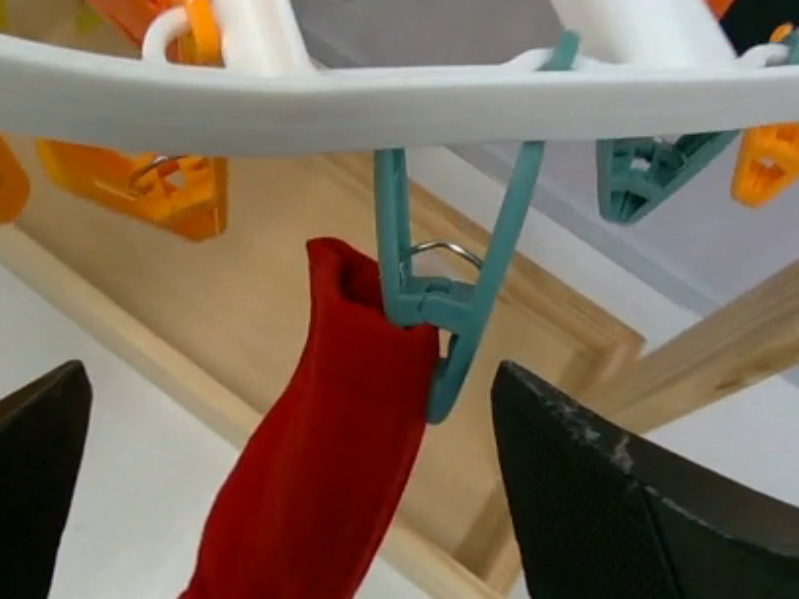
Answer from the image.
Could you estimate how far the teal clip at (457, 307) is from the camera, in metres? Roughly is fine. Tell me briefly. Estimated at 0.14 m.
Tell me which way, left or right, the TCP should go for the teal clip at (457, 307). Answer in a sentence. I'd say right.
